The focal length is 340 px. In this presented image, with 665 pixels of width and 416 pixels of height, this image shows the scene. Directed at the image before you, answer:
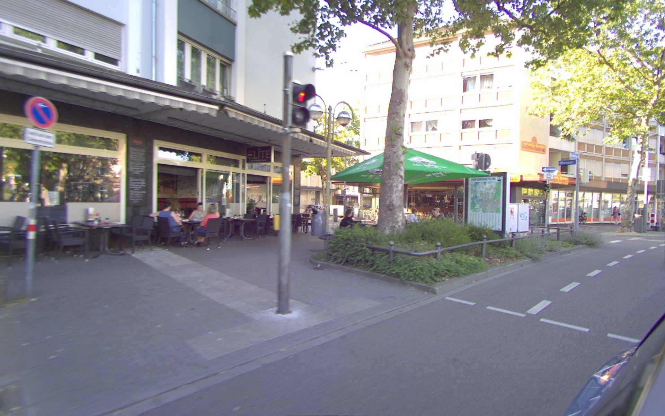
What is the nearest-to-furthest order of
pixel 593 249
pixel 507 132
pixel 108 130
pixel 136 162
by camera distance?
pixel 108 130 < pixel 136 162 < pixel 593 249 < pixel 507 132

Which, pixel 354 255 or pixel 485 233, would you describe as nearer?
pixel 354 255

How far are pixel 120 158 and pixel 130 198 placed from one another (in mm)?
1068

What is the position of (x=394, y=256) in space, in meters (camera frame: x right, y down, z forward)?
(1.26, 0.95, 6.56)

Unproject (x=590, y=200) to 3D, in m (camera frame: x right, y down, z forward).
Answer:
(24.05, -0.33, 31.54)

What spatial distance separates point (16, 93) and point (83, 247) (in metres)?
3.57

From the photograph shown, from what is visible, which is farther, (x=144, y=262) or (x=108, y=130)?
(x=108, y=130)

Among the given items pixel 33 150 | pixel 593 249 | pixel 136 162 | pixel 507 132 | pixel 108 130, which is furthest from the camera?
pixel 507 132

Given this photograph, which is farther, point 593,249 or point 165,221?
point 593,249

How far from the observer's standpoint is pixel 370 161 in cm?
1112

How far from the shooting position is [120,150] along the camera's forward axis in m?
9.16

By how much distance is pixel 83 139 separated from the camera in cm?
878

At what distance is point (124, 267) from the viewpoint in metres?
6.96

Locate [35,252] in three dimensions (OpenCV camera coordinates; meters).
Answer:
(-6.04, 0.96, 7.09)

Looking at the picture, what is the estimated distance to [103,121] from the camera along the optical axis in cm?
882

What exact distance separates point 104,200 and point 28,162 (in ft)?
19.2

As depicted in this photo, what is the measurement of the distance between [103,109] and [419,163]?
8.60 m

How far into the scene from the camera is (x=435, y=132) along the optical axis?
28.2 metres

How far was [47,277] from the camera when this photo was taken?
5996 mm

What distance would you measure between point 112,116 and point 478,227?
10.3 metres

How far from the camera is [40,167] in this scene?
12111 mm

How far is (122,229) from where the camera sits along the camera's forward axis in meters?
8.54

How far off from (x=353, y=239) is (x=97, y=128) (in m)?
7.02
